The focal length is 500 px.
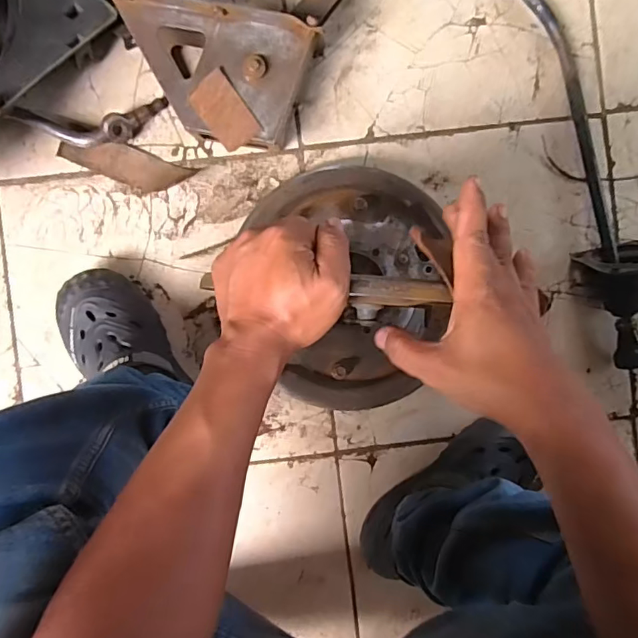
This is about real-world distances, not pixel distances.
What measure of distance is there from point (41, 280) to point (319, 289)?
0.49 metres

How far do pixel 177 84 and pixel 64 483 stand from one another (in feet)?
1.56

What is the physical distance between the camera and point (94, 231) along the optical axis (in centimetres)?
65.8

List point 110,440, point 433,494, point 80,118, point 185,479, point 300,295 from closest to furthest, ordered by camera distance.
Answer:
point 185,479, point 300,295, point 110,440, point 433,494, point 80,118

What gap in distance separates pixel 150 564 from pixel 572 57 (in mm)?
729

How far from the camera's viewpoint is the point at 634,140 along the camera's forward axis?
2.172 ft

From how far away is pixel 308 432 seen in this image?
0.66 meters

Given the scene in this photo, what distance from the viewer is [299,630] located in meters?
0.64

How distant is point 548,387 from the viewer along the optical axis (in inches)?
11.31

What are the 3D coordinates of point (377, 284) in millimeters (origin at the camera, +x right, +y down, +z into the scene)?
(39, -23, 338)

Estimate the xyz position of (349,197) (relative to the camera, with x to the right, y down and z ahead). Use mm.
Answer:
(38, -153, 643)

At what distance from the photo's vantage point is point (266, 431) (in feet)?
2.15

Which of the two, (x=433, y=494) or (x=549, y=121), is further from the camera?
(x=549, y=121)

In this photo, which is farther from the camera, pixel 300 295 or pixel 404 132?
pixel 404 132

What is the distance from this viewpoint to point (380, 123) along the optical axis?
665 millimetres

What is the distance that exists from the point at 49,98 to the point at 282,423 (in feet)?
1.64

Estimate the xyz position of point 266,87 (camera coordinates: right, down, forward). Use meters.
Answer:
(-0.061, -0.271, 0.599)

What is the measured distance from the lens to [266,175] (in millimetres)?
666

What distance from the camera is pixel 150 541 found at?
0.827 feet

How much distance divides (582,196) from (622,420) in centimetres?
29.9

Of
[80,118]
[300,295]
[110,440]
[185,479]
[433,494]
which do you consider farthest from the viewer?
[80,118]

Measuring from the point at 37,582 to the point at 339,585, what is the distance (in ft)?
1.58
